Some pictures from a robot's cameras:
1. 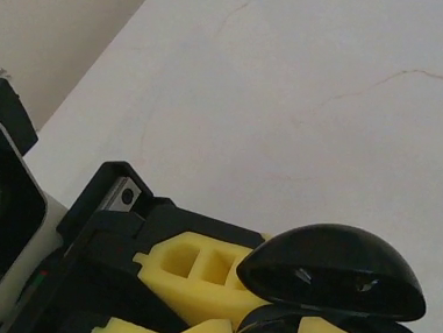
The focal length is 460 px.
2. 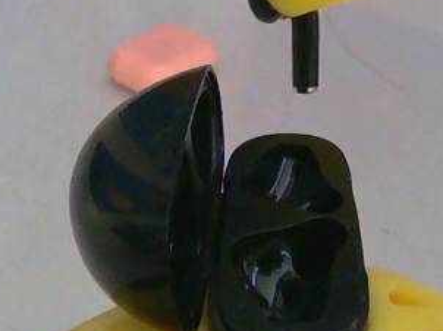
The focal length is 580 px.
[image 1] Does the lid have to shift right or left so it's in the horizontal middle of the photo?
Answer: Left
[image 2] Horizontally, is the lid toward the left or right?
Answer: Left
